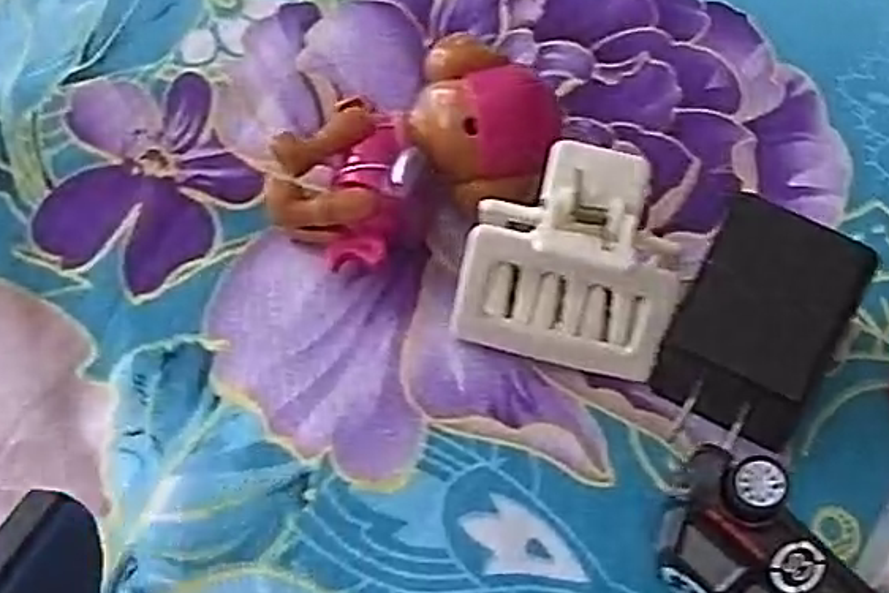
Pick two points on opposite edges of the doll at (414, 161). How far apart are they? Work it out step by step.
Actual size ≈ 7.5 cm
Edge pixels: (297, 231), (545, 85)
Size in pixels = √((545 - 297)² + (231 - 85)²) = 288 px
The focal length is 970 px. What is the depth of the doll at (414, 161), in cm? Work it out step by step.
Distance from the camera = focal length × actual size / size in pixels = 970 × 7.5 / 288 = 25.3 cm
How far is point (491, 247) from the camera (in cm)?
22.4
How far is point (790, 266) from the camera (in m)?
0.232
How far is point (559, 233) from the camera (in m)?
0.214
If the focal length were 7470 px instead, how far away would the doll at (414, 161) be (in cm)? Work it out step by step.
Distance from the camera = focal length × actual size / size in pixels = 7470 × 7.5 / 288 = 194.5 cm
